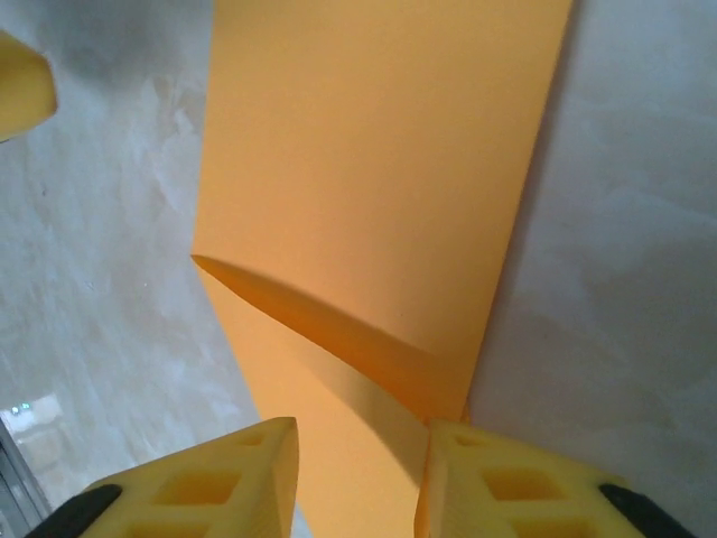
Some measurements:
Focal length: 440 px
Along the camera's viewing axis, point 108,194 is 18 centimeters out.
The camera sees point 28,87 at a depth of 12 centimeters.
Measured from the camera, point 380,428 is 11 centimeters away.
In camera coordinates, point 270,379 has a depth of 13 centimeters.
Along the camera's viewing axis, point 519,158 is 9 centimeters out.
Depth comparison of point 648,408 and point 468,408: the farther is point 468,408.
